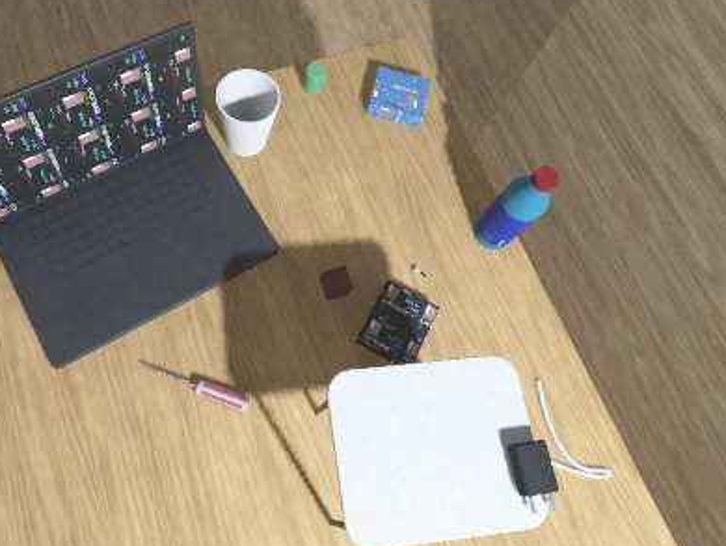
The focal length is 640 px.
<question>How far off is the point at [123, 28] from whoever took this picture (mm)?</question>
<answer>1795</answer>
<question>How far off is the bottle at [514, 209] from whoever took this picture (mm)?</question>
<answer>838</answer>
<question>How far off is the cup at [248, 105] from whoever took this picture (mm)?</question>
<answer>901</answer>
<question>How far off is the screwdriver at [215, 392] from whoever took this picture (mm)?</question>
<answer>783</answer>
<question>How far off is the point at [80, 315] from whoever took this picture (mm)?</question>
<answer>785</answer>
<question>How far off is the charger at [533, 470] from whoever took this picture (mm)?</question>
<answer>620</answer>
